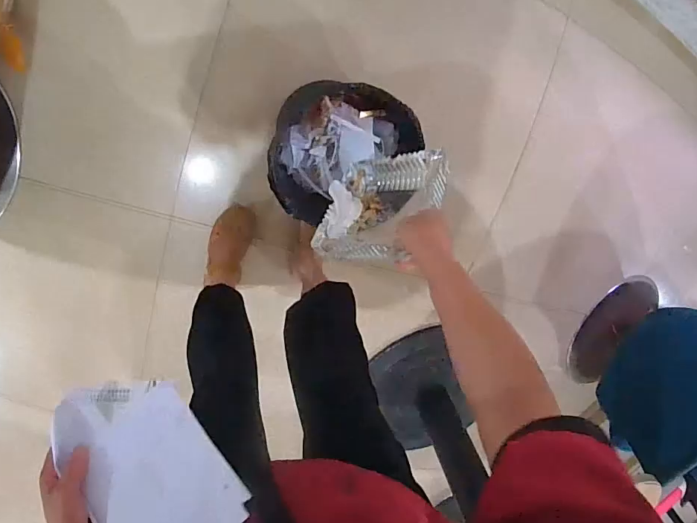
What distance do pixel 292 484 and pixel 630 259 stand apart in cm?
141.5

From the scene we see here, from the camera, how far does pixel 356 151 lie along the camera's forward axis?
800mm

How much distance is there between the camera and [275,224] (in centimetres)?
106.6

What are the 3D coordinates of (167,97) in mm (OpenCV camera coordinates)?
(-383, -351, 879)

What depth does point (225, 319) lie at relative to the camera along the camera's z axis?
85.3 cm

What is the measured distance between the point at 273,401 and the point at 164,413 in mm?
420

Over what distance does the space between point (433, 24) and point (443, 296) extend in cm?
71.4

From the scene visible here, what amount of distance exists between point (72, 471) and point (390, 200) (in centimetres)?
57.4

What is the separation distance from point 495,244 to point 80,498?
3.728 ft

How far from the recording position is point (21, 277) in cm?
102.4

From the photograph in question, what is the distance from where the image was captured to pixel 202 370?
2.456 feet

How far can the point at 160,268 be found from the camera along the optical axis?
3.485 feet

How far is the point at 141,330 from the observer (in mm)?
1109

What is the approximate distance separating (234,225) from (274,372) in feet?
1.19

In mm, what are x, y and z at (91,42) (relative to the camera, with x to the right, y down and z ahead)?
(-540, -465, 783)

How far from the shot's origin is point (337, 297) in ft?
2.84

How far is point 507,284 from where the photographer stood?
129.8 centimetres

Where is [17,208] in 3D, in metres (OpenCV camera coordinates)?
(-0.841, -0.122, 0.942)
